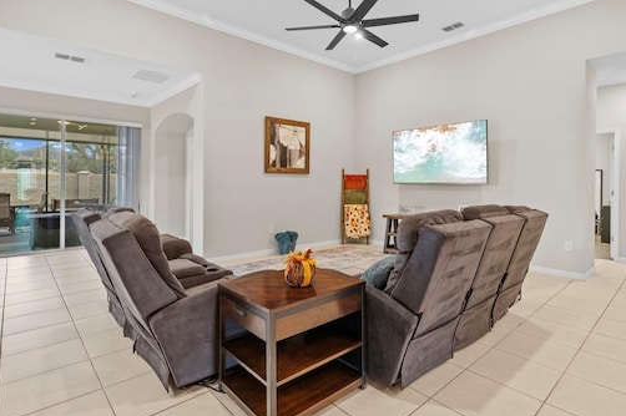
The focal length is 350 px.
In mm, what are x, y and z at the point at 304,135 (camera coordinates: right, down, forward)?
(-132, -1287, 6095)

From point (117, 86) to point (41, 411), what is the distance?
5.24 meters

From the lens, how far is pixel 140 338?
2433 mm

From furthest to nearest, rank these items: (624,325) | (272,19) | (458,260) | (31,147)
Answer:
1. (31,147)
2. (272,19)
3. (624,325)
4. (458,260)

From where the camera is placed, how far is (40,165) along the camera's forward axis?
20.4 ft

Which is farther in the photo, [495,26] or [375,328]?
[495,26]

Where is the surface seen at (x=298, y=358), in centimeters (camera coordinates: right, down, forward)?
(-7, 79, 194)

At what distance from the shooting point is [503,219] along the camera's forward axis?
2.34 m

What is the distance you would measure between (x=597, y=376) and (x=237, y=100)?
5.00m

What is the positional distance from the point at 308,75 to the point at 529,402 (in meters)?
5.52

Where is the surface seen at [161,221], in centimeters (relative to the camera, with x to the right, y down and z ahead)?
(-296, 23, 711)

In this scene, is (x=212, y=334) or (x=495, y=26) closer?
(x=212, y=334)

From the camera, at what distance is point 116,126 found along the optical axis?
6975 millimetres

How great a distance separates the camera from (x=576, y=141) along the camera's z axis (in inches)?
167

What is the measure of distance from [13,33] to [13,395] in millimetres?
3595

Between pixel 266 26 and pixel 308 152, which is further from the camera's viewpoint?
pixel 308 152

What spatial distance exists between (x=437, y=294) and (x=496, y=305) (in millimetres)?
1266

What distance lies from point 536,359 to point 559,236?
2.70 m

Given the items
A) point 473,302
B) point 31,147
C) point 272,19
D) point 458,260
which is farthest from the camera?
point 31,147

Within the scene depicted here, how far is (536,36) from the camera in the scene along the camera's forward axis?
4485 millimetres

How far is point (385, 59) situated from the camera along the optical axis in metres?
6.26

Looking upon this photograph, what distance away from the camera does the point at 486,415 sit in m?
1.89

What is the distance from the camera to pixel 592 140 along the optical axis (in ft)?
14.4
